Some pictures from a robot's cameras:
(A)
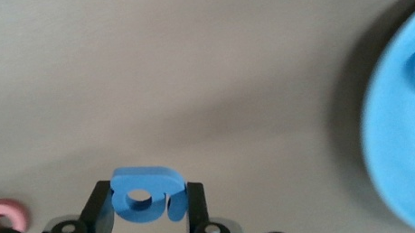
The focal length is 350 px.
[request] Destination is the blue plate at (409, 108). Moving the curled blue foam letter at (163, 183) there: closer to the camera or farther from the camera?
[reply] Farther
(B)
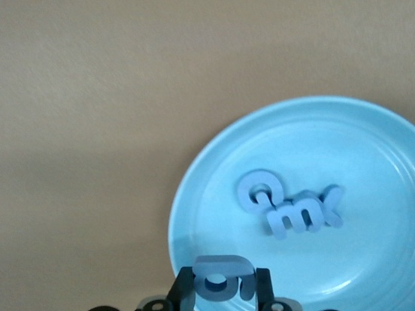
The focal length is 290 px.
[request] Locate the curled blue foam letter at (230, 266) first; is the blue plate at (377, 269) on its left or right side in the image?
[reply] Right
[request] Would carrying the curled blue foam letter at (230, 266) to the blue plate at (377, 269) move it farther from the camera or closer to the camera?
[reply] Farther
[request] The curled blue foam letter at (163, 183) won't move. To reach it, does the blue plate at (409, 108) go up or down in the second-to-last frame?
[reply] Down
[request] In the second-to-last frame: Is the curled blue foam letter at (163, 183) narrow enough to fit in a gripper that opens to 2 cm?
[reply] Nope
